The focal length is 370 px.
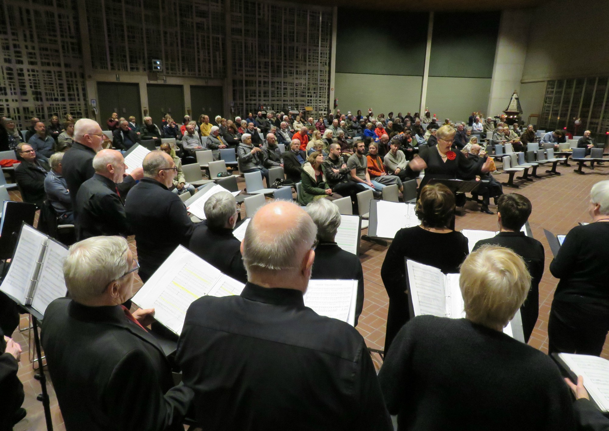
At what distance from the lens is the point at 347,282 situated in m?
2.16

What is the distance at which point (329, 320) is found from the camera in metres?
1.11

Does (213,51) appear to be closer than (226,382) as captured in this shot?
No

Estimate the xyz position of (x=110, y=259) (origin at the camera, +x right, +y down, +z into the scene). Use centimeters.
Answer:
(-77, 17, 148)

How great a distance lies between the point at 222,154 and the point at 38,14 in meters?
7.87

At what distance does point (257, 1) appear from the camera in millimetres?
15977

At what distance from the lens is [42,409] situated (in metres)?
2.68

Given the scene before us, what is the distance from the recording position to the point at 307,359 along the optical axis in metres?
1.02

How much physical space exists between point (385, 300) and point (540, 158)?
9.78 metres

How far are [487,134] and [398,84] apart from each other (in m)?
6.96

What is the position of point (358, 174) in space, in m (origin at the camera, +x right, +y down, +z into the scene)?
(1.07, -0.81, 7.42)

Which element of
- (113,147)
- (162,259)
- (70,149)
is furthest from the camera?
(113,147)

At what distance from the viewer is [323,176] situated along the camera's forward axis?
239 inches

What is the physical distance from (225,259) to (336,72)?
19136 mm

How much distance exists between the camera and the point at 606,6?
15578mm

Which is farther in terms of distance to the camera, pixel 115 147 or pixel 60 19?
pixel 60 19

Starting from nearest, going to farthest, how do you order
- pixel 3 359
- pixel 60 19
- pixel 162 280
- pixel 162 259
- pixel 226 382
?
pixel 226 382
pixel 3 359
pixel 162 280
pixel 162 259
pixel 60 19

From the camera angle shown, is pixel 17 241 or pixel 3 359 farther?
pixel 17 241

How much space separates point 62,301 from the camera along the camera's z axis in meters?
1.57

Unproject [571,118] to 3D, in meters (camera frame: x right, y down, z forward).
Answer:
(12.80, -4.65, 17.91)

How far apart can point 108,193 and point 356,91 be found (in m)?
19.2

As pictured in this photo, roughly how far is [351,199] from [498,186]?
11.8 ft

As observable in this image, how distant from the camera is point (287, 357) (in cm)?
103
